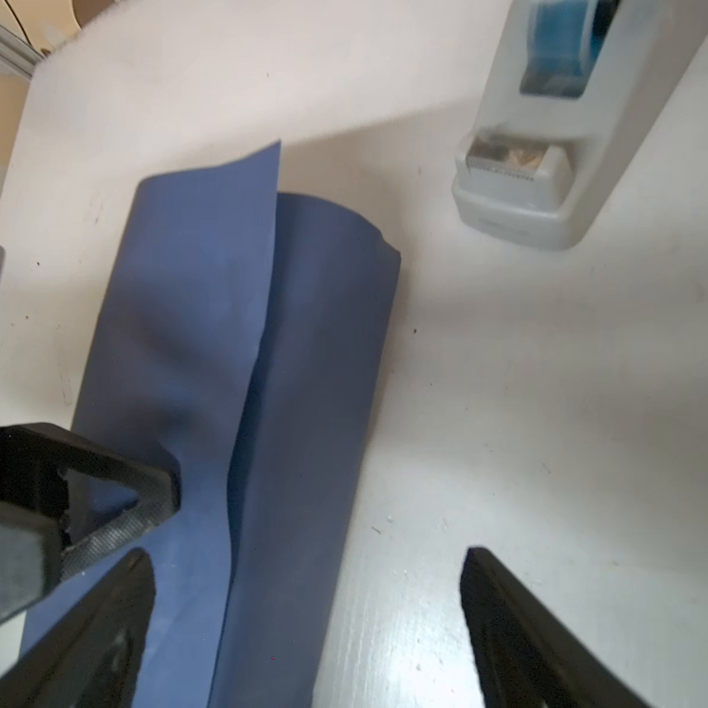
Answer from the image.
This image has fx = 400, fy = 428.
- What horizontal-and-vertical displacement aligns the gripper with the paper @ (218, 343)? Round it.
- 3 centimeters left and 2 centimeters up
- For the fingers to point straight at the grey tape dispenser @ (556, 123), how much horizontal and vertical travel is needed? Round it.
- 9 centimeters right and 9 centimeters up
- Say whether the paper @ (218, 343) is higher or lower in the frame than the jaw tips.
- higher
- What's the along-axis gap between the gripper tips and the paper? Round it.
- 8 centimeters
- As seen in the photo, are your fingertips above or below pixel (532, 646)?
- above
